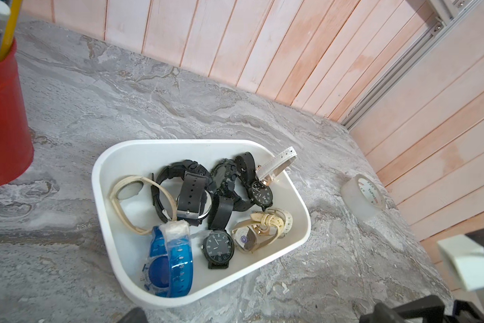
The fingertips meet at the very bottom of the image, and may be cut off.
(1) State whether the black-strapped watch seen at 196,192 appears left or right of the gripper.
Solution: left
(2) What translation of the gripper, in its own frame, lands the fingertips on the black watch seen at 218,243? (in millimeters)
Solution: 50 left, 96 down and 157 forward
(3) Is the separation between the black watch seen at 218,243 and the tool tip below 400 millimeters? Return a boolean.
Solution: true
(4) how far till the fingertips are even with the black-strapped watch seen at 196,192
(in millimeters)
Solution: 135
